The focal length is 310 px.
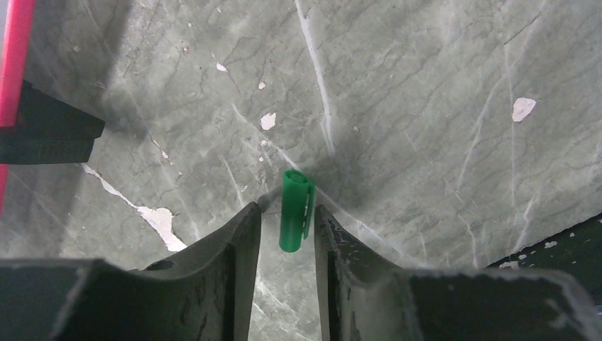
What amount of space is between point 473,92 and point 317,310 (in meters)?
0.144

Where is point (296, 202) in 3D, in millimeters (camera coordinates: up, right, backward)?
(-14, -2, -141)

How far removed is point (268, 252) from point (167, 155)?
72mm

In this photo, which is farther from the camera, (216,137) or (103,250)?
(103,250)

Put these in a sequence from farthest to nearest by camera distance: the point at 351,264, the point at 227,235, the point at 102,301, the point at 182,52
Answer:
the point at 182,52 → the point at 227,235 → the point at 351,264 → the point at 102,301

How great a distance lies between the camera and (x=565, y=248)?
0.511 feet

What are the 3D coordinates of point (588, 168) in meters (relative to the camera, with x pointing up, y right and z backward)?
(0.002, 0.130, -0.137)

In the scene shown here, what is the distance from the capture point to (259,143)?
138 millimetres

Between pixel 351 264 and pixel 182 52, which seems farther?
pixel 182 52

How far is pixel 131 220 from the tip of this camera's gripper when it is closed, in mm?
83

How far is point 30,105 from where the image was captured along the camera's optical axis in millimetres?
113

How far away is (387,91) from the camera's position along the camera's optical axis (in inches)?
4.93

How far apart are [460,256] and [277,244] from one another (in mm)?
98

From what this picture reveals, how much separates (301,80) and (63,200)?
136 mm

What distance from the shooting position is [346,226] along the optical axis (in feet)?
0.512

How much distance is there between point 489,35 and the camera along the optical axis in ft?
0.375

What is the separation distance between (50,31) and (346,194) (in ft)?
0.461

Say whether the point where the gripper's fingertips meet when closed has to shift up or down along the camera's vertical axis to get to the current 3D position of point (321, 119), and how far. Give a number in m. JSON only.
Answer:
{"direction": "up", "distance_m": 0.040}

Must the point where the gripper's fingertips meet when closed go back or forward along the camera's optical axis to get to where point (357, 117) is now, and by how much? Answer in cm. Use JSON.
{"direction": "back", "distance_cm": 1.9}

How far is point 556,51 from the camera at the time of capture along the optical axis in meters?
0.116

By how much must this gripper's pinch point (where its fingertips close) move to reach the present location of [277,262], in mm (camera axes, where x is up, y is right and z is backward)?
(-32, -6, -19)

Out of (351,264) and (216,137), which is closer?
(351,264)

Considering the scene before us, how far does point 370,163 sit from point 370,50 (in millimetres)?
49

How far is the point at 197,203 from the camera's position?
15.3 centimetres

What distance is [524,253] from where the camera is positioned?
6.25 inches

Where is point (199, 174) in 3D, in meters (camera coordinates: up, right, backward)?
(-0.001, -0.048, -0.146)

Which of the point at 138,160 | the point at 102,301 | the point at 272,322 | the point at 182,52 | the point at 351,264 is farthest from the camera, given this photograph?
the point at 272,322
